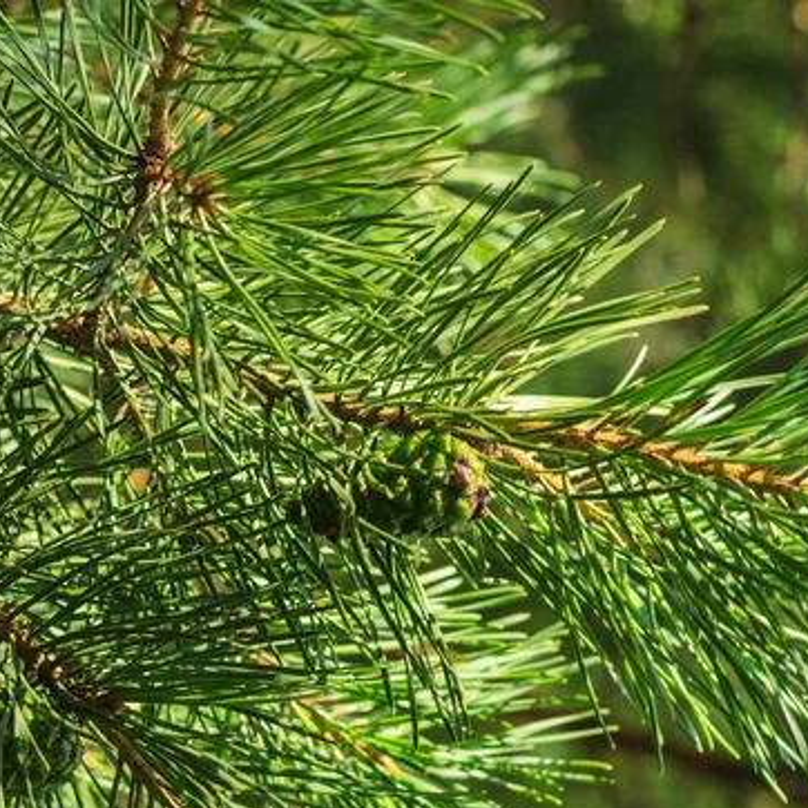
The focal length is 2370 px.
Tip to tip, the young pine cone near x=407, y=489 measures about 4.2 centimeters.
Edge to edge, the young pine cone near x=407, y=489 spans 2.0 centimeters.
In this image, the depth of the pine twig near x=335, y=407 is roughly 52.4 centimeters.
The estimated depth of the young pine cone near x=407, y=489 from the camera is 49.4 centimeters.
